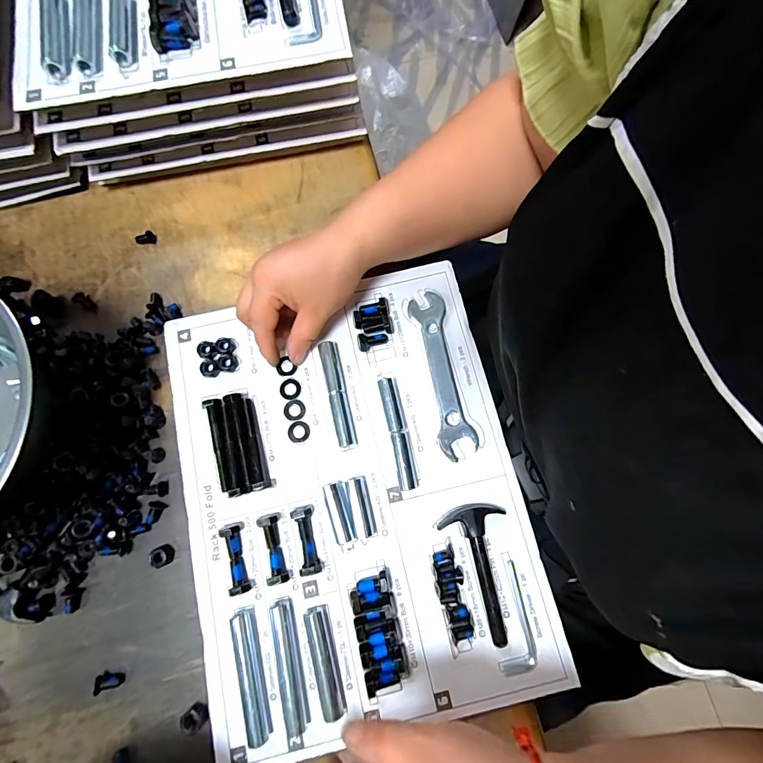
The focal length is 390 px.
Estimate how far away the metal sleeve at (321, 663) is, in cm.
30.2
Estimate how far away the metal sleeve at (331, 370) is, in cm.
35.2
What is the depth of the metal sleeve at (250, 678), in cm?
29.9
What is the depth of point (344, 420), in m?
0.337
